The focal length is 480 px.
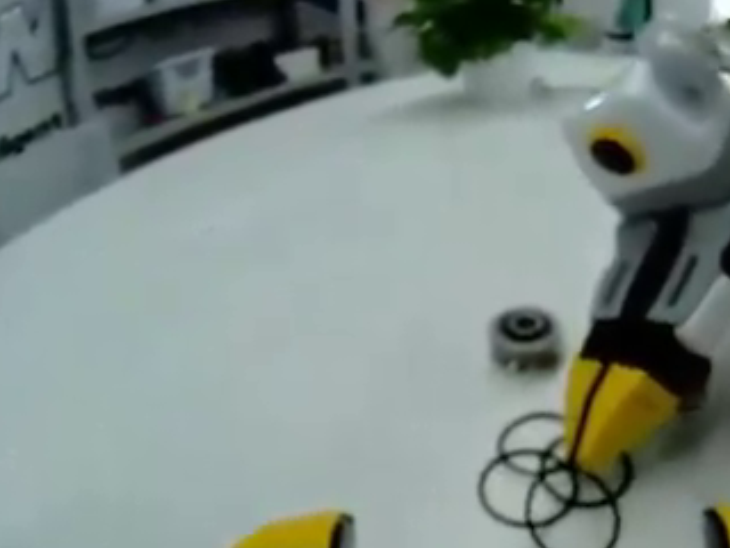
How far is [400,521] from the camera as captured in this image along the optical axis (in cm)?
19.4

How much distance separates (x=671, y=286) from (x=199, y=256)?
0.445 meters

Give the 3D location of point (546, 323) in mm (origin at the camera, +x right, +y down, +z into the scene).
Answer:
(103, 28, 262)

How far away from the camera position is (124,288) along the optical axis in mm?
473

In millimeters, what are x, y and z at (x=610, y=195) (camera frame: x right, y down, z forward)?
(117, -40, 211)

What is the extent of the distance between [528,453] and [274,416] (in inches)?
5.64

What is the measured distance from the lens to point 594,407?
0.575 feet

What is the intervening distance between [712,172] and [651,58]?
0.057 m

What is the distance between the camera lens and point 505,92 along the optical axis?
889 millimetres

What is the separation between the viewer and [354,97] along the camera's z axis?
128.4 centimetres

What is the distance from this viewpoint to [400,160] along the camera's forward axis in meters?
0.647

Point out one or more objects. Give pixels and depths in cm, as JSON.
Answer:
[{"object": "bare metal wheel", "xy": [525, 336], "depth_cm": 25.4}]

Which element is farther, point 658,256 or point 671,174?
point 658,256

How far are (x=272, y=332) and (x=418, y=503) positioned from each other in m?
0.180

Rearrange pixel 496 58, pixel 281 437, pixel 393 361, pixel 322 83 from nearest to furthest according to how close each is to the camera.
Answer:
pixel 281 437 → pixel 393 361 → pixel 496 58 → pixel 322 83

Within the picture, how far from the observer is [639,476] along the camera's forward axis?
0.585ft

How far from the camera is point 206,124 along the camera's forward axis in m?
2.536

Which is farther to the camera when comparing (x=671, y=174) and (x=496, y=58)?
(x=496, y=58)
